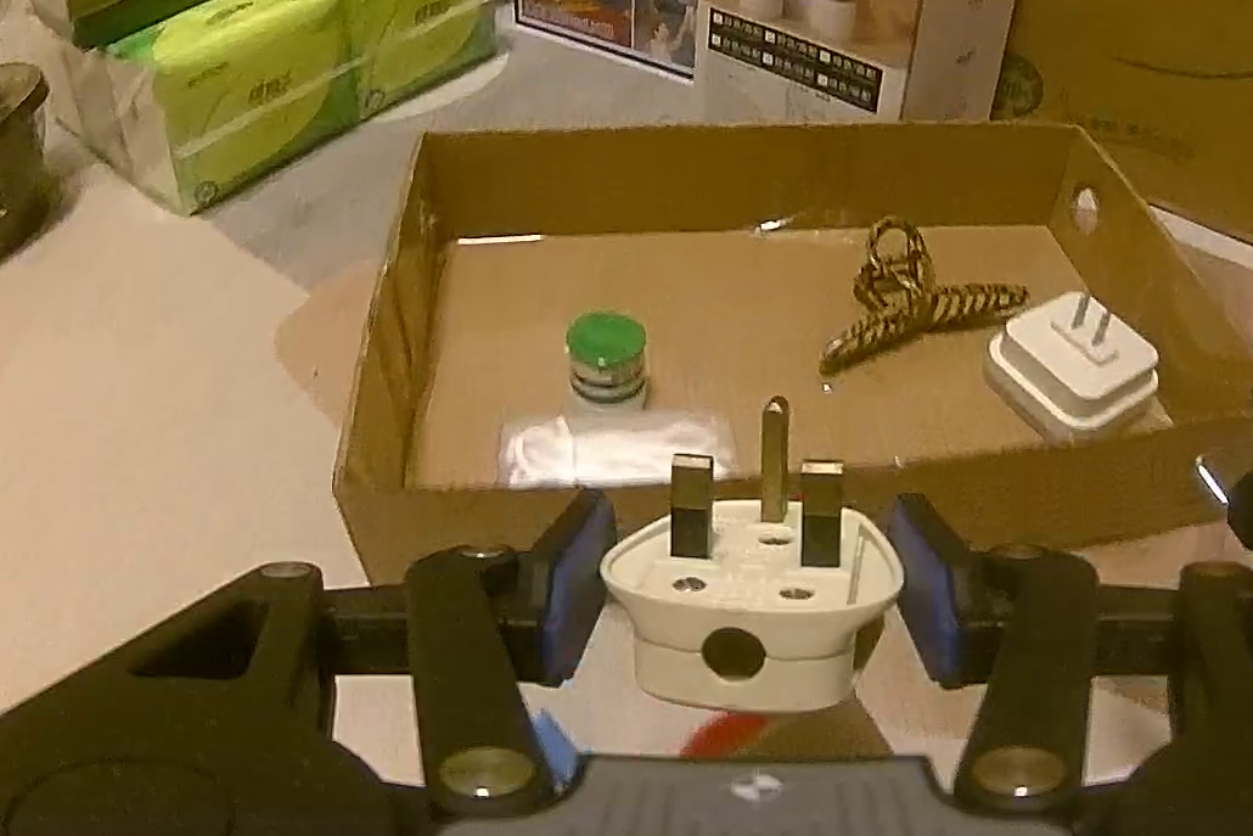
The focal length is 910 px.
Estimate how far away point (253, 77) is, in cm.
43.2
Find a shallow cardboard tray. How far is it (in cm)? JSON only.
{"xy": [1006, 508], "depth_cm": 28.8}
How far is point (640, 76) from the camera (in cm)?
59.5
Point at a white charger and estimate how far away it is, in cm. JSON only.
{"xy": [1072, 371], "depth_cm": 35.4}
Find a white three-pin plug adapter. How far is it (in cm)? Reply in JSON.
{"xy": [748, 615], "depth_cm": 11.8}
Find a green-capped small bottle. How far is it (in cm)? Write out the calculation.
Position in the image: (606, 359)
Edges: (604, 311), (607, 404)
Size in pixels = √((607 − 604)² + (404 − 311)²) = 93 px
True size ≈ 3.6 cm
Distance = focal length × true size ÷ size in pixels = 910 × 3.6 ÷ 93 = 35.2 cm
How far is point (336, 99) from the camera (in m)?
0.49
